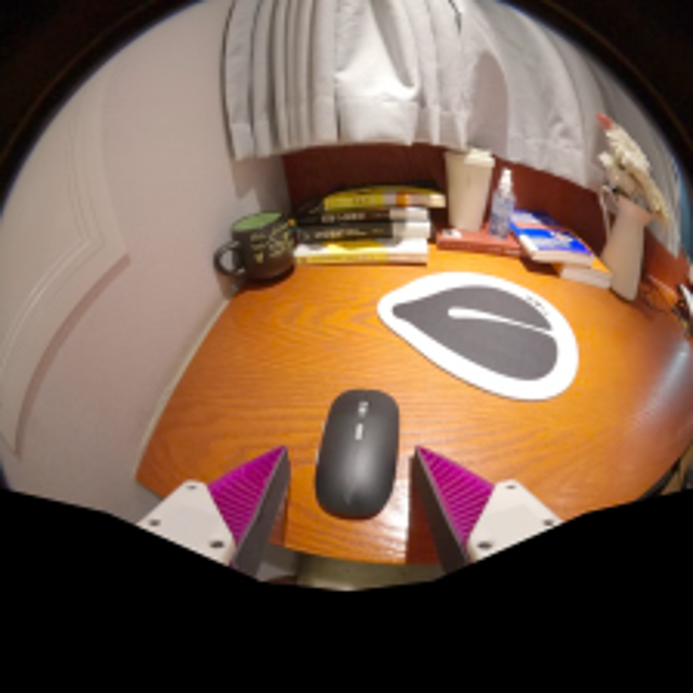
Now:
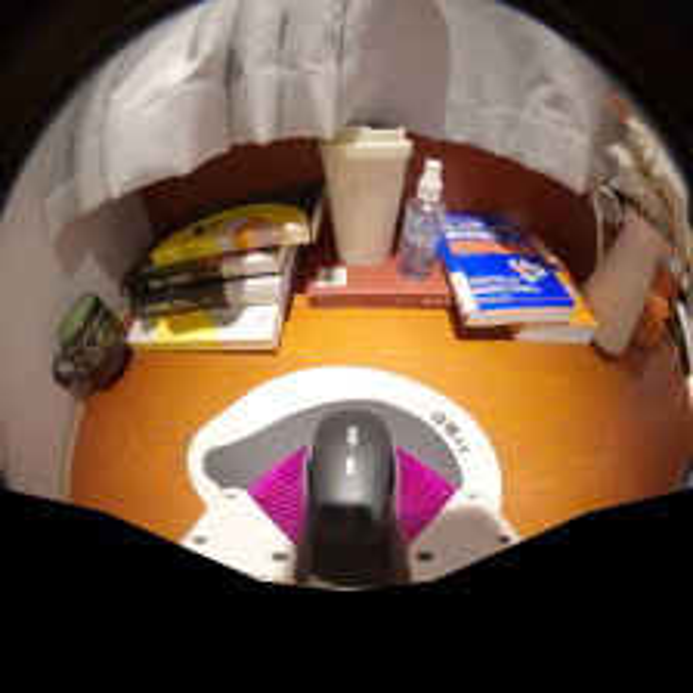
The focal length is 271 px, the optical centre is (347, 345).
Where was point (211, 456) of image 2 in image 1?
[398, 308]
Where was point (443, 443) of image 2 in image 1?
[536, 309]
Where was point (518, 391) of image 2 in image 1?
[568, 297]
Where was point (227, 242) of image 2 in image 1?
[391, 199]
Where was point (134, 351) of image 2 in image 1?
[297, 264]
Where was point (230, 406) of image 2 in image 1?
[403, 287]
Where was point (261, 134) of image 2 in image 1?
[435, 140]
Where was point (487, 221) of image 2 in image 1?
[534, 214]
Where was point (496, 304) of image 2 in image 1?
[548, 248]
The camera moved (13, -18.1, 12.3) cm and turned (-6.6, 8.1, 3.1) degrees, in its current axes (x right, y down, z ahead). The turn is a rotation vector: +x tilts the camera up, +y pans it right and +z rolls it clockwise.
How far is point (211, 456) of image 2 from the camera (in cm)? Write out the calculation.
Match in image 1: (398, 308)
Lens distortion: too large to triangulate
Depth ≈ 19.9 cm
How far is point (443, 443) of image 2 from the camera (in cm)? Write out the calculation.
Match in image 1: (536, 309)
Lens distortion: too large to triangulate
Depth ≈ 20.5 cm
